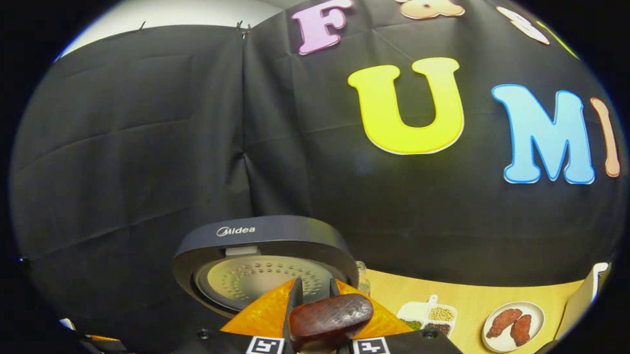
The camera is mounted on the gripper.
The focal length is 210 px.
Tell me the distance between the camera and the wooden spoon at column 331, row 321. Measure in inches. ~2.6 in
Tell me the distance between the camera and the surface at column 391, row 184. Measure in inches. ~24.6 in
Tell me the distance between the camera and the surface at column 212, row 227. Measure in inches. ~7.2 in
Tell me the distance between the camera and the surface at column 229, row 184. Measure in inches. ~33.5 in
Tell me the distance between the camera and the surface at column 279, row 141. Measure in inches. ~32.3 in
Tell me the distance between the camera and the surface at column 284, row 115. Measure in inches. ~31.9 in
